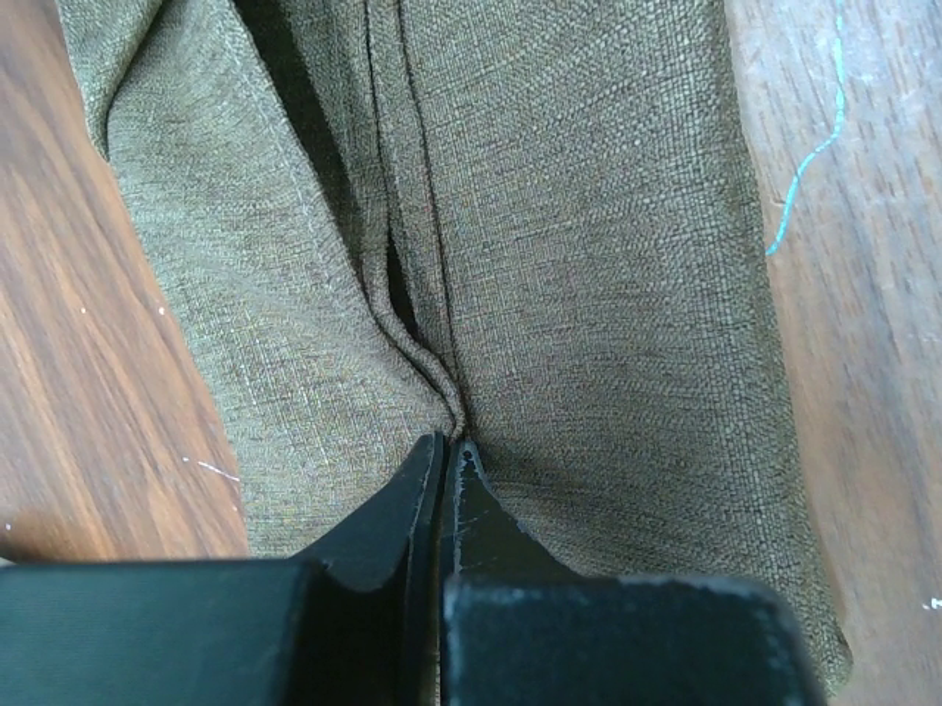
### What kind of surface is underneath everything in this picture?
It is a brown surface with a wood grain look.

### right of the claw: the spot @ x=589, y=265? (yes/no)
Yes.

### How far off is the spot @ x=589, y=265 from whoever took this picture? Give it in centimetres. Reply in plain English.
The distance between the lens and the spot @ x=589, y=265 is 11.5 centimetres.

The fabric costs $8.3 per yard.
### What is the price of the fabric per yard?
$8.3 per yard

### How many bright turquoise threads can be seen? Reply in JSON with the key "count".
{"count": 1}

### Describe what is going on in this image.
A dark gripper with two pointed fingers reaches in from the bottom edge, its tips at a fold in a piece of olive-brown woven fabric. The fabric lies folded on a brown wood-look surface, with a few loose bits of thread scattered around it.

